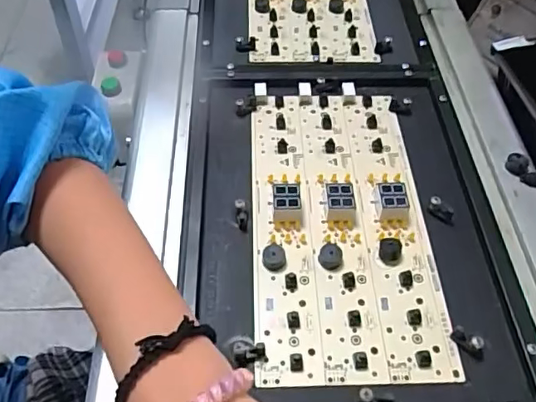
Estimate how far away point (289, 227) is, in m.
0.39
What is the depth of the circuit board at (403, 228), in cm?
40.6
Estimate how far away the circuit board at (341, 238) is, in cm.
40.6
